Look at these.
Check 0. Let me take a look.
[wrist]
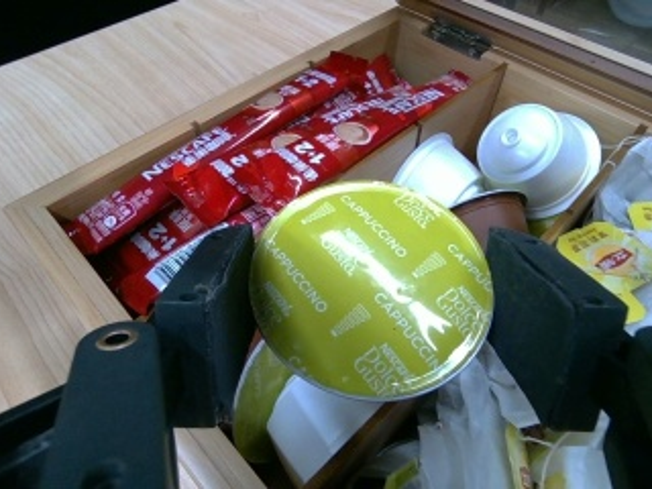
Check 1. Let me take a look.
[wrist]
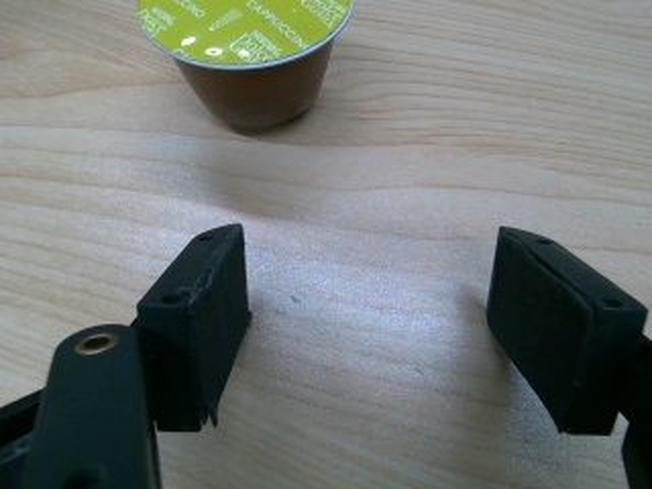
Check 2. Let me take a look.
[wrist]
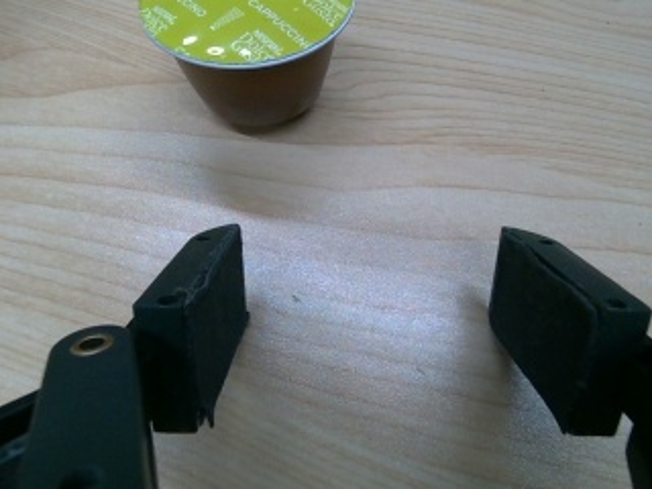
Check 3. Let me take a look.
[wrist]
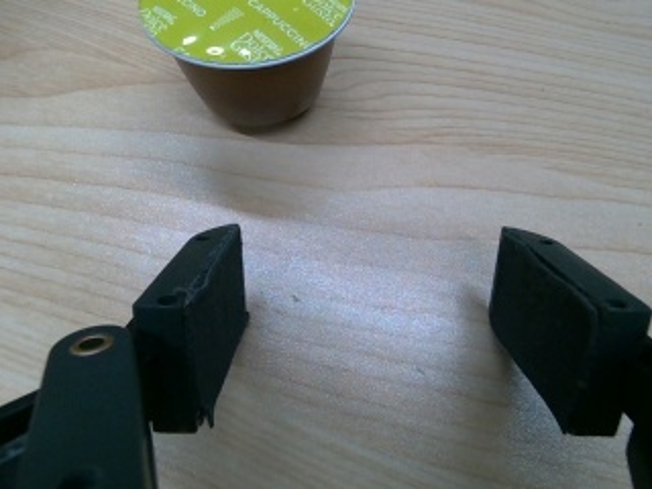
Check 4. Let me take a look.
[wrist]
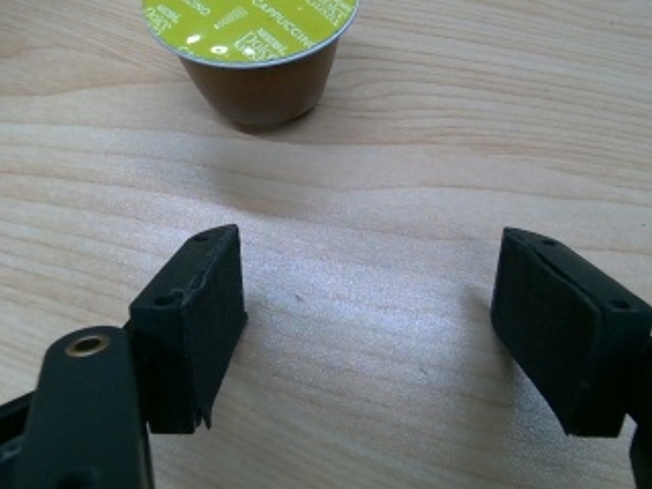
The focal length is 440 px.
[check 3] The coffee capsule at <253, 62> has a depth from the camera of 98 mm.
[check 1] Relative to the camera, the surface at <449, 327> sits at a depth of 105 mm.
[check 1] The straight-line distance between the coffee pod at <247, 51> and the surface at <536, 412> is 103 mm.
